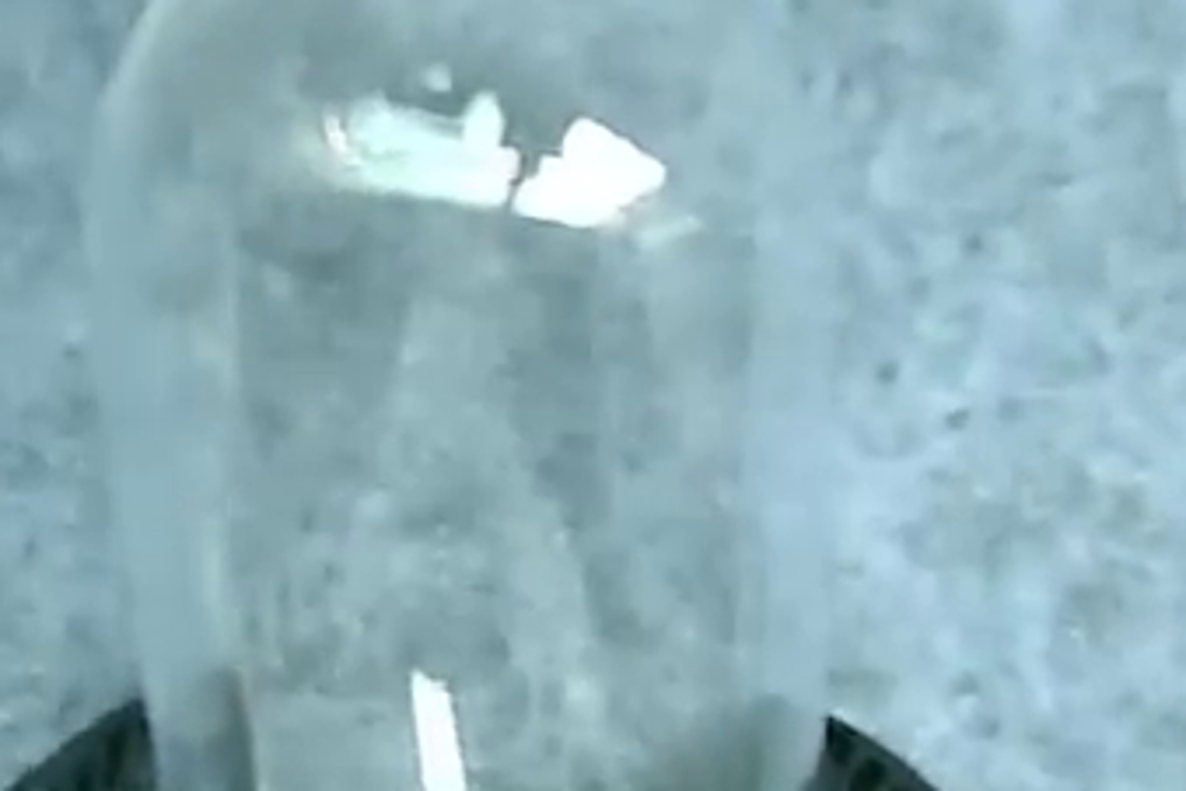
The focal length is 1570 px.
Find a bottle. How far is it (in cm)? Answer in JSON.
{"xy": [453, 222], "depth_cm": 10.4}
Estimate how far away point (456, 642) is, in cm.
11.5
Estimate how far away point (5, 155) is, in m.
0.107
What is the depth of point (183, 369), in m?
0.109
